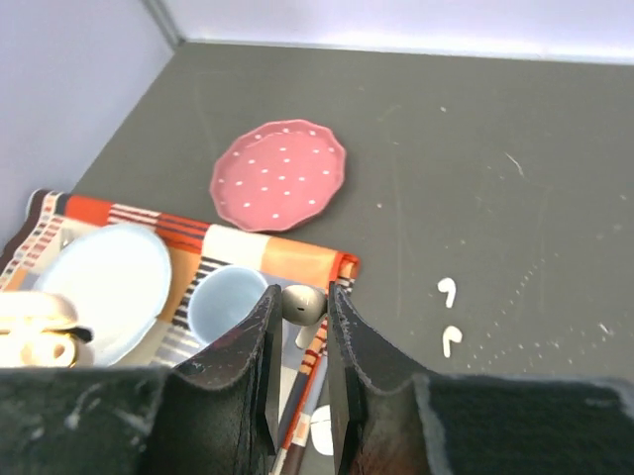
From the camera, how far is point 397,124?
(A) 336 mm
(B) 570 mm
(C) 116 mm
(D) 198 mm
B
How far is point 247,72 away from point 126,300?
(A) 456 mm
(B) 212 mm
A
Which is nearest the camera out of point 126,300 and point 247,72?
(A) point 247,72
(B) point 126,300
B
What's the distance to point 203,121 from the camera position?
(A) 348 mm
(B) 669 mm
B
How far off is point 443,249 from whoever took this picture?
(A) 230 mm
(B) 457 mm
B
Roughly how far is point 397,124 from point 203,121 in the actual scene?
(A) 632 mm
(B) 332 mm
B
